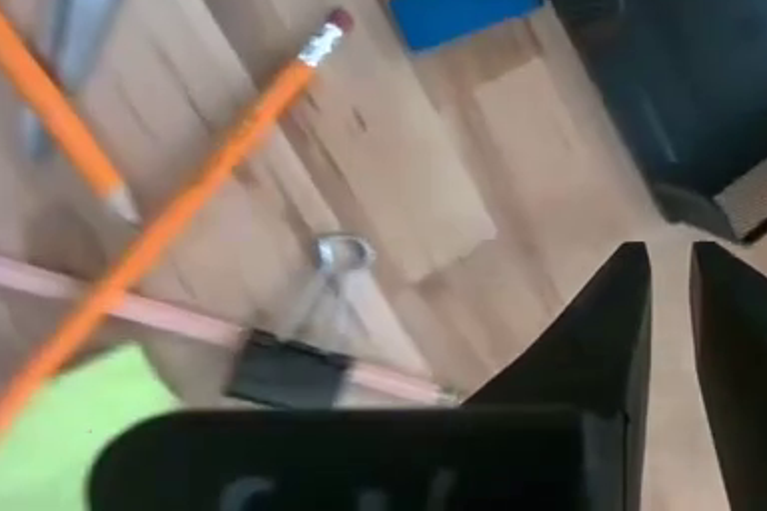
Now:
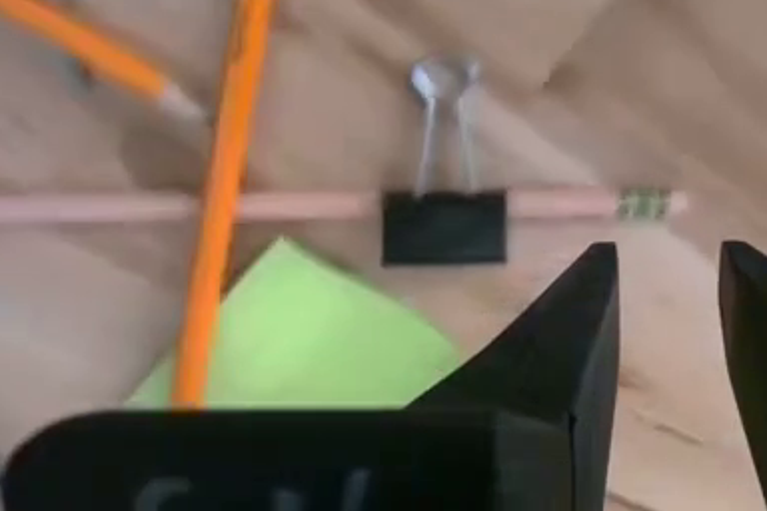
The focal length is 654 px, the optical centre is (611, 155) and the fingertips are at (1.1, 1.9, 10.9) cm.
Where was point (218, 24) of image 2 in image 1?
[192, 157]
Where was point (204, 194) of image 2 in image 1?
[93, 283]
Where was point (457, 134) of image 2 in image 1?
[334, 302]
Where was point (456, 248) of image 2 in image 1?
[291, 394]
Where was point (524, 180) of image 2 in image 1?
[371, 356]
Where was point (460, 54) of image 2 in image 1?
[364, 240]
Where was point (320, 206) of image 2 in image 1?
[188, 324]
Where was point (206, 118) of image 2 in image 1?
[137, 222]
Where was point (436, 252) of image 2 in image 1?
[273, 392]
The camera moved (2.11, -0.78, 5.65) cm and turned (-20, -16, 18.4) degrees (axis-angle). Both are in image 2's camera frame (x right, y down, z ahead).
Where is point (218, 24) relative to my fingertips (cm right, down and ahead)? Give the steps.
Match in image 1: (192, 157)
Lens distortion: small
Without the rotation = (192, 157) rotated by (20, 16, -18.4) degrees = (391, 32)
Shift in x = 391 − 218 = 173 px
Pixels from centre = 391 − 611 = -220 px
Depth = (focal length × move right − pixels from centre × move ahead) ÷ shift = (654 × 2.11 − (-220) × 5.65) ÷ 173 = (1379.94 − (-1243)) ÷ 173 = 2622.94 ÷ 173 = 15.2 cm
Right of the camera = (x − centre x) × depth ÷ focal length = (218 − 611) × 15.2 ÷ 654 = -9.1 cm
Down from the camera = (y − centre y) × depth ÷ focal length = (24 − 155) × 15.2 ÷ 654 = -3.0 cm
From the fingertips = (right, down, depth) − fingertips = (-9.1, -3.0, 15.2) − (1.1, 1.9, 10.9) = (-10.2, -4.9, 4.3) cm
Between the fingers? no
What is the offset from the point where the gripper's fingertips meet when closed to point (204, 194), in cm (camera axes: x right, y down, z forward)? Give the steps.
Match in image 1: (93, 283)
Lens distortion: small
Without the rotation = (93, 283) rotated by (20, 16, -18.4) degrees = (372, 157)
Shift in x = 372 − 204 = 168 px
Pixels from centre = 372 − 611 = -239 px
Depth = (focal length × move right − pixels from centre × move ahead) ÷ shift = (654 × 2.11 − (-239) × 5.65) ÷ 168 = (1379.94 − (-1350.35)) ÷ 168 = 2730.29 ÷ 168 = 16.3 cm
Right of the camera = (x − centre x) × depth ÷ focal length = (204 − 611) × 16.3 ÷ 654 = -10.1 cm
Down from the camera = (y − centre y) × depth ÷ focal length = (194 − 155) × 16.3 ÷ 654 = 1.0 cm
From the fingertips = (right, down, depth) − fingertips = (-10.1, 1.0, 16.3) − (1.1, 1.9, 10.9) = (-11.2, -0.9, 5.4) cm
Between the fingers? no
